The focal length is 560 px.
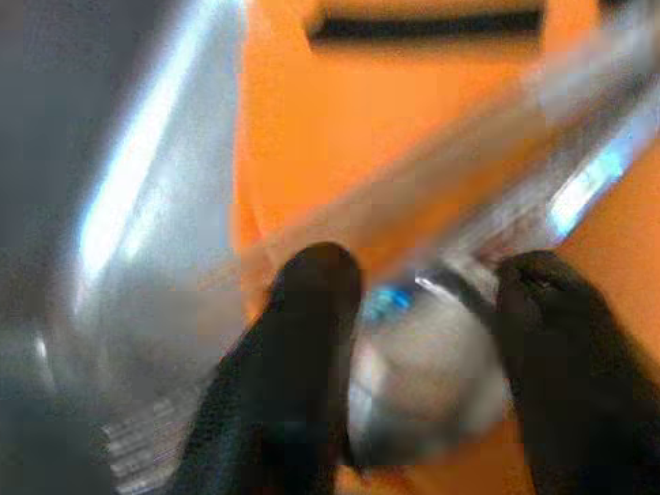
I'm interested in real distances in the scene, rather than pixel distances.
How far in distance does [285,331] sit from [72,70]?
0.841 ft

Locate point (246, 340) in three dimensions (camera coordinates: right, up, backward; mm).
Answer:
(-11, -12, -76)

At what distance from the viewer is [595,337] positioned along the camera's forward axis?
0.071 m

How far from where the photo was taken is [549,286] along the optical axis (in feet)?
0.272

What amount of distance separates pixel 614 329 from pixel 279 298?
0.047 meters

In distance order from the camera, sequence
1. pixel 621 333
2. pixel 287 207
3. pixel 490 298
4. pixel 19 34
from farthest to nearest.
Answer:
pixel 19 34
pixel 287 207
pixel 490 298
pixel 621 333

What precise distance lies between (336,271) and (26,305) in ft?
0.761

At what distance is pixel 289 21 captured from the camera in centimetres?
19.6

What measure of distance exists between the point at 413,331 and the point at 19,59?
9.55 inches

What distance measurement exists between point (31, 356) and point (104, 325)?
32 millimetres

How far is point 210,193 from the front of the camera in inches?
10.57

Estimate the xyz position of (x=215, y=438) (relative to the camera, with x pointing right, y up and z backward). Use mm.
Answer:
(-13, -21, -64)

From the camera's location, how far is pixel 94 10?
27.6 cm

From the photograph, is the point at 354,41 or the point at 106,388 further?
the point at 106,388

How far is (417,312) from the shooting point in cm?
11.6

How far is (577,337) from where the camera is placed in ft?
0.234

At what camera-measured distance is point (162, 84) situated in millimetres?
295

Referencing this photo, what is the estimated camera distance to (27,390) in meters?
0.257

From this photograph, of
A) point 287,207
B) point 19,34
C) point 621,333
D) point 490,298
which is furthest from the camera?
point 19,34

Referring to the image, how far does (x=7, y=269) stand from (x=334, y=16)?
196mm

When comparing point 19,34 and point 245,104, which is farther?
point 19,34

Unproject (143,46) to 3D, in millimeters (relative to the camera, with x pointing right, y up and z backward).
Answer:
(-97, 105, -293)
